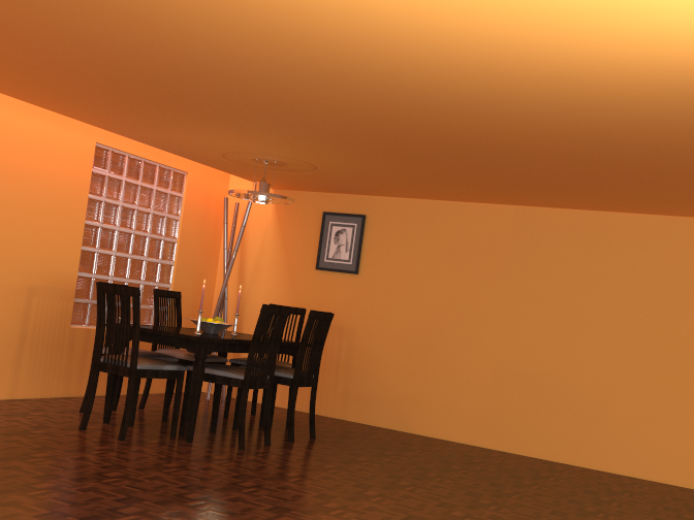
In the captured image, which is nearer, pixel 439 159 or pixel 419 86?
pixel 419 86

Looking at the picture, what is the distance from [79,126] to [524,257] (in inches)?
124

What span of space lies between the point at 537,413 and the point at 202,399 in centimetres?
247

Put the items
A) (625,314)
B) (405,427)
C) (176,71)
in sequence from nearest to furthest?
(176,71)
(625,314)
(405,427)

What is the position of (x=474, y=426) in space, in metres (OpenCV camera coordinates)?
(0.90, 1.18, 6.48)

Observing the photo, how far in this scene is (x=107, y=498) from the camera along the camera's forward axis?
11.1 ft

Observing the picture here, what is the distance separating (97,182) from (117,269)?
0.65 meters

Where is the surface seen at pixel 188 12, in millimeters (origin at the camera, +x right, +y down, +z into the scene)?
(-513, -800, 2962)

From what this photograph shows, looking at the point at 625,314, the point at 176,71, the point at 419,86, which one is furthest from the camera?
the point at 625,314

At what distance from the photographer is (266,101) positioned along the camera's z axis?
4.15 meters

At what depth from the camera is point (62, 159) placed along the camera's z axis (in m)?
5.77

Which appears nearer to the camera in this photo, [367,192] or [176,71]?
[176,71]

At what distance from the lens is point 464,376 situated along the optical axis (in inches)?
258

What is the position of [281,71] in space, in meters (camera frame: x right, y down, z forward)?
(-0.26, -0.73, 3.58)

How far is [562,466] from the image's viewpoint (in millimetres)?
6034

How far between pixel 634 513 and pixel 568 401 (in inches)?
61.6

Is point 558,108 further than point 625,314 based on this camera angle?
No

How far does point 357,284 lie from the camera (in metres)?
6.97

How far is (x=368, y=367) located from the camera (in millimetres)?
6865

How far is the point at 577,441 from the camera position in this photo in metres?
6.19

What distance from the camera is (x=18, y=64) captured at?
13.1ft

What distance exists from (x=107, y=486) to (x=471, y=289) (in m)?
3.59

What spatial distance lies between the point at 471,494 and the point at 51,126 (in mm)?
3359
